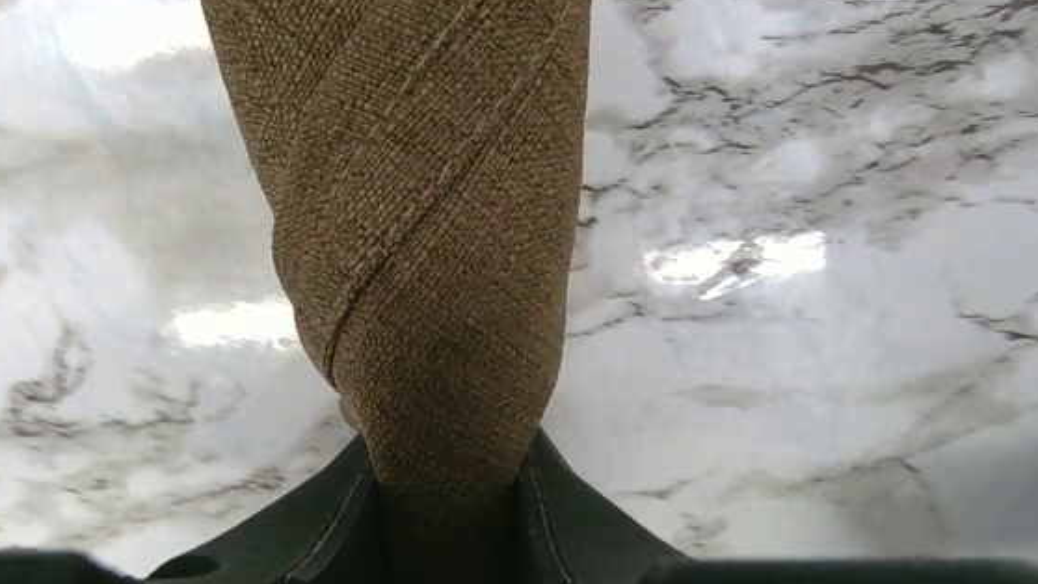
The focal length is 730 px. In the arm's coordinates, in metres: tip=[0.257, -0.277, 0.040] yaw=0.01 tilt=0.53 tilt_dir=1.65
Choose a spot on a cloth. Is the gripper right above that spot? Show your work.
Cloth: at (399, 26)
Where the gripper would land: (457, 433)
Gap right in the picture ≈ -0.002 m
Gap up in the picture ≈ 0.074 m
Picture right, in the arm's axes = (cos(yaw), sin(yaw)) = (cos(0.01), sin(0.01)) = (1.000, 0.010)
Picture up, in the arm's axes = (-sin(yaw), cos(yaw)) = (-0.010, 1.000)
Move = gap right × picture right + gap up × picture up = -0.002 × (1.000, 0.010) + 0.074 × (-0.010, 1.000) = (-0.003, 0.074) m
Goal = tip + move = (0.257, -0.277) + (-0.003, 0.074) = (0.254, -0.203) m
Distance to move = √((-0.003)² + 0.074²) = 0.074 m
Lined up (within 0.02 m)? 0.074 ≥ 0.02, so no
